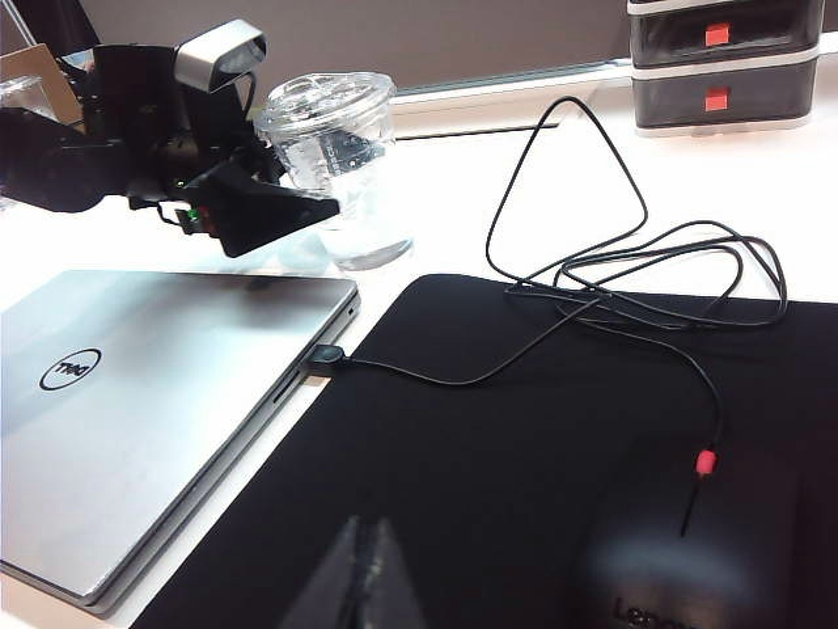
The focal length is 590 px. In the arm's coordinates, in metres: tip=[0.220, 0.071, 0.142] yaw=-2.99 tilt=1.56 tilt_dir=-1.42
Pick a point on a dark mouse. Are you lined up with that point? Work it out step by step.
Dark mouse: pixel (681, 577)
Going straight down, the gripper lands: below the picture
Offset right in the picture: about 0.064 m
Offset up in the picture: about 0.047 m
Picture right, in the arm's axes = (cos(yaw), sin(yaw)) = (cos(-2.99), sin(-2.99)) = (-0.989, -0.151)
Picture up, in the arm's axes = (-sin(yaw), cos(yaw)) = (0.151, -0.989)
Move = offset right * picture right + offset up * picture up = 0.064 * (-0.989, -0.151) + 0.047 * (0.151, -0.989) = (-0.056, -0.056) m
Target = tip + move = (0.220, 0.071) + (-0.056, -0.056) = (0.164, 0.015) m
Length of the move = sqrt((-0.056)^2 + (-0.056)^2) = 0.079 m
Lined up (within 0.02 m)? 0.079 >= 0.02, so no
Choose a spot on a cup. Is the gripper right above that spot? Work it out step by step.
Cup: pixel (334, 146)
Going straight down, the gripper lands: below the picture
Offset right in the picture: about -0.063 m
Offset up in the picture: about 0.317 m
Picture right, in the arm's axes = (cos(yaw), sin(yaw)) = (cos(-2.99), sin(-2.99)) = (-0.989, -0.151)
Picture up, in the arm's axes = (-sin(yaw), cos(yaw)) = (0.151, -0.989)
Move = offset right * picture right + offset up * picture up = -0.063 * (-0.989, -0.151) + 0.317 * (0.151, -0.989) = (0.110, -0.304) m
Target = tip + move = (0.220, 0.071) + (0.110, -0.304) = (0.330, -0.233) m
Length of the move = sqrt(0.110^2 + (-0.304)^2) = 0.323 m
Lined up (within 0.02 m)? 0.323 >= 0.02, so no
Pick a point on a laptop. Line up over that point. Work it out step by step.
Laptop: pixel (145, 395)
Going straight down, the gripper lands: below the picture
Offset right in the picture: about -0.186 m
Offset up in the picture: about 0.202 m
Picture right, in the arm's axes = (cos(yaw), sin(yaw)) = (cos(-2.99), sin(-2.99)) = (-0.989, -0.151)
Picture up, in the arm's axes = (-sin(yaw), cos(yaw)) = (0.151, -0.989)
Move = offset right * picture right + offset up * picture up = -0.186 * (-0.989, -0.151) + 0.202 * (0.151, -0.989) = (0.214, -0.172) m
Target = tip + move = (0.220, 0.071) + (0.214, -0.172) = (0.434, -0.101) m
Length of the move = sqrt(0.214^2 + (-0.172)^2) = 0.275 m
Already lined up (within 0.02 m)? 0.275 >= 0.02, so no
